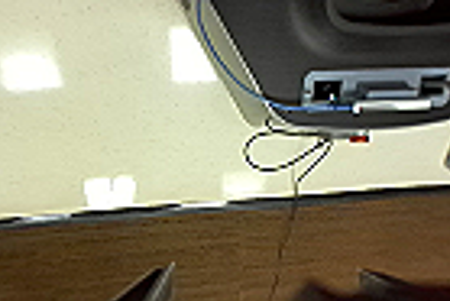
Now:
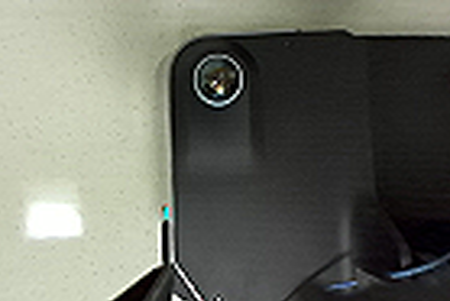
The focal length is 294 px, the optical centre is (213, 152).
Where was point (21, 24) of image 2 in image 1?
out of view
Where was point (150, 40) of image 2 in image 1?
out of view
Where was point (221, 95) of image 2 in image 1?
out of view
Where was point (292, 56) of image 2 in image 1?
out of view
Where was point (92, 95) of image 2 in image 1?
out of view
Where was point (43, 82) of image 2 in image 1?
out of view
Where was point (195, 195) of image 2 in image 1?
out of view
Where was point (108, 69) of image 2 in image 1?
out of view
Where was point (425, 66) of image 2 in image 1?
out of view
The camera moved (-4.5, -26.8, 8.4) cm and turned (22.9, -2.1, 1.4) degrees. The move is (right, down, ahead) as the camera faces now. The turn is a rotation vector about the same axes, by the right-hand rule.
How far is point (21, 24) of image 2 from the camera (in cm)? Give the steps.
In image 1: out of view, so can't triangulate
Depth by eye ≈ 58.4 cm
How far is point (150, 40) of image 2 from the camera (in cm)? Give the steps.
In image 1: out of view, so can't triangulate
Depth by eye ≈ 59.9 cm
